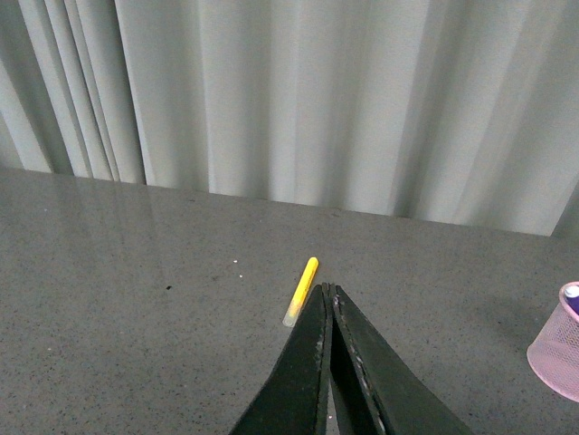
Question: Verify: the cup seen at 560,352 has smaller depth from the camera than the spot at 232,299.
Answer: yes

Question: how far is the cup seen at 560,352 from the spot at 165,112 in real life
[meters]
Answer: about 0.679 m

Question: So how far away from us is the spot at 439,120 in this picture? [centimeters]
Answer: about 61.4 cm

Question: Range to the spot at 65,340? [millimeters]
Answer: about 409 mm

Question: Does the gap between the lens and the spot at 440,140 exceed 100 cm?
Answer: no

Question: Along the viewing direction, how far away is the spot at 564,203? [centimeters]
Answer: about 62.5 cm

